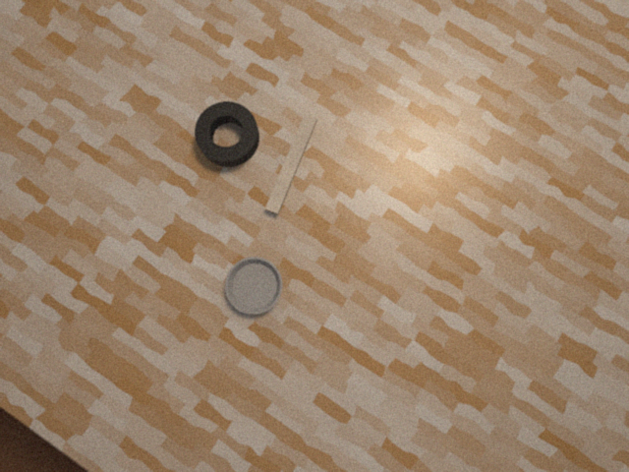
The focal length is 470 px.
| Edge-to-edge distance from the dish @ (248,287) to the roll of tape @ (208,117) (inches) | 3.7 |
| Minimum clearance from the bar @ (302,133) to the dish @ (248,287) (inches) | 1.8 |
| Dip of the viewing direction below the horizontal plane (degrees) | 81 |
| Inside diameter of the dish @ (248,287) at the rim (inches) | 1.9 |
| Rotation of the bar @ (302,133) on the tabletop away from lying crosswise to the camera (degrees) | 69 |
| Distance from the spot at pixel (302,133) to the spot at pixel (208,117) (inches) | 3.6 |
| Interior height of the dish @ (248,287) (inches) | 0.3 |
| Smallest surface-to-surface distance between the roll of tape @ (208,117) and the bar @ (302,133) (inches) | 1.3 |
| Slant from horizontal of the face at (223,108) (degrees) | 0 |
